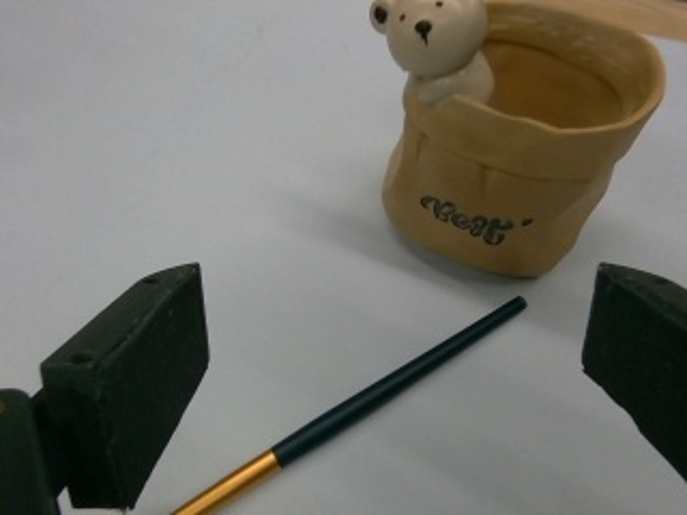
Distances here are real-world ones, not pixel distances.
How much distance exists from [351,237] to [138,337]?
13.9cm

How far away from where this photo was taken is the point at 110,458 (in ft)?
0.215

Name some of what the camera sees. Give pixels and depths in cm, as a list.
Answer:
- bear pot [522,151]: 13.3 cm

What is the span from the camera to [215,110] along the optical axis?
261 mm

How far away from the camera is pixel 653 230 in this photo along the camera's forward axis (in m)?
0.197

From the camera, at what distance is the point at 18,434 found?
0.056 meters

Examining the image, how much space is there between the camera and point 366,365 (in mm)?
170

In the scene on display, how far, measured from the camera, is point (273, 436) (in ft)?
0.516

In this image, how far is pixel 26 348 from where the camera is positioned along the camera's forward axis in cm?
18.2

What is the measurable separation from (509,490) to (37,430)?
134 mm

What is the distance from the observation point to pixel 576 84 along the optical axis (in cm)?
16.9

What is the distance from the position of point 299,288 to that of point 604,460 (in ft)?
0.401

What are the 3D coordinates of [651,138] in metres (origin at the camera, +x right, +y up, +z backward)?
(0.155, 0.060, -0.229)

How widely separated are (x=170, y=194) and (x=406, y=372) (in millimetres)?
141

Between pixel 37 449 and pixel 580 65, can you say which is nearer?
pixel 37 449

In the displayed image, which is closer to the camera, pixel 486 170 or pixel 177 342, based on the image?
pixel 177 342

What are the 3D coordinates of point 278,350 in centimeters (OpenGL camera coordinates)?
(-2.4, -3.5, -17.5)

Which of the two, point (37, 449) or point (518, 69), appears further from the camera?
point (518, 69)
